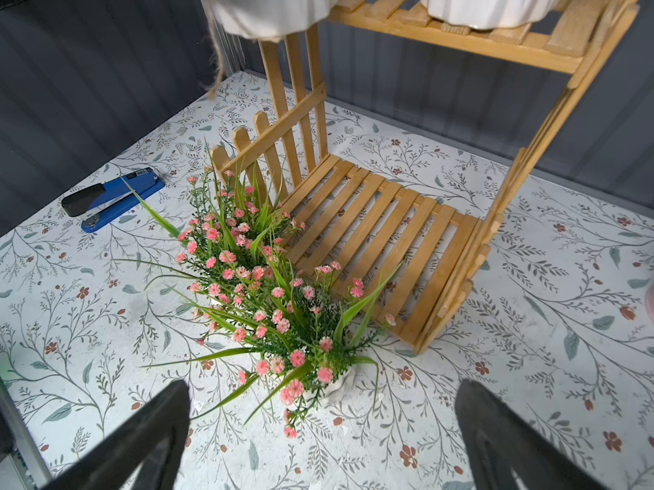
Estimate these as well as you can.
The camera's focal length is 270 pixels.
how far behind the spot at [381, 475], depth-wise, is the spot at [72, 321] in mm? 119 millimetres
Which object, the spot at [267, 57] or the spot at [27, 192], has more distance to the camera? the spot at [27, 192]
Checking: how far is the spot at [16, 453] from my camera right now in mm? 326 millimetres
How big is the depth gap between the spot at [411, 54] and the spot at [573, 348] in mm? 171 millimetres
